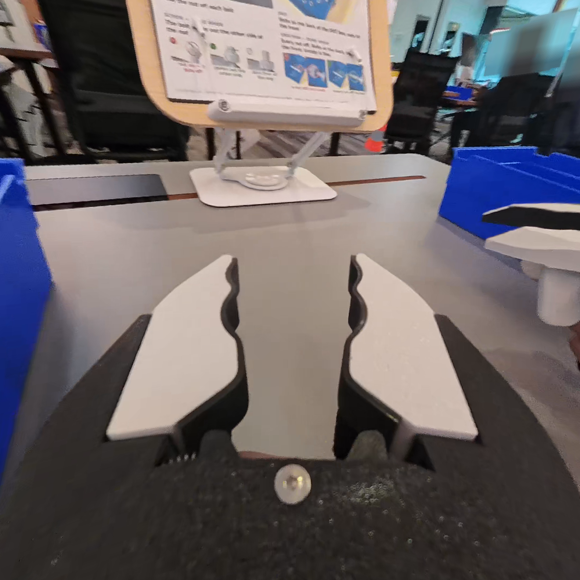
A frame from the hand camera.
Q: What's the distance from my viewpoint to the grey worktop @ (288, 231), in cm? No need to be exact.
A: 39
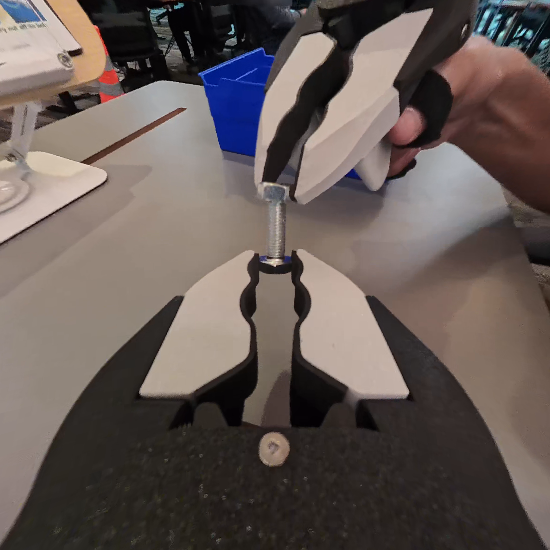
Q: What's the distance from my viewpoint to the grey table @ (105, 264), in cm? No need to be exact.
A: 26
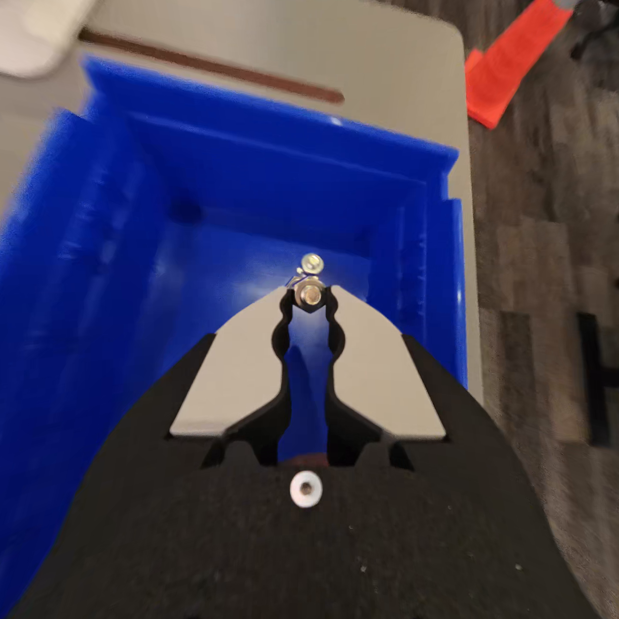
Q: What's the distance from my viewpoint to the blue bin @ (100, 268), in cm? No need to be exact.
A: 16
